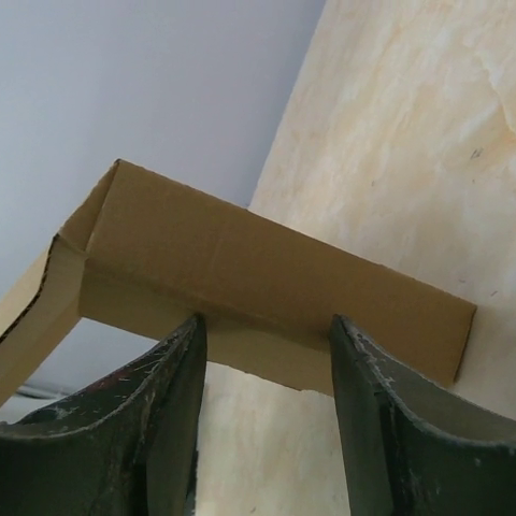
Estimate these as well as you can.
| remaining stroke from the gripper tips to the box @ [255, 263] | 0.012 metres |
